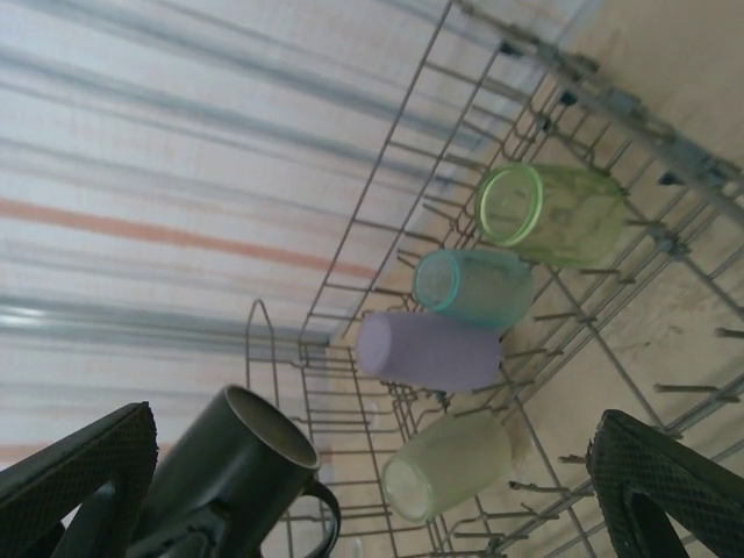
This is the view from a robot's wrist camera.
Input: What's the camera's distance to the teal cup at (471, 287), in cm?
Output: Somewhere near 39.4cm.
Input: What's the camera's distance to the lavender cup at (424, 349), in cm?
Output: Somewhere near 41.8cm.
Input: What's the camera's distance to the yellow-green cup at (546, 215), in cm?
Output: Somewhere near 32.3cm.
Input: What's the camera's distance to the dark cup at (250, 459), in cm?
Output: Somewhere near 25.3cm.
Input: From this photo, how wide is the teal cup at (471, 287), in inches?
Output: I'd put it at 2.6in.
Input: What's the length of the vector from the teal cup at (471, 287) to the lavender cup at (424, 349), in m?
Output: Straight line: 0.072m.
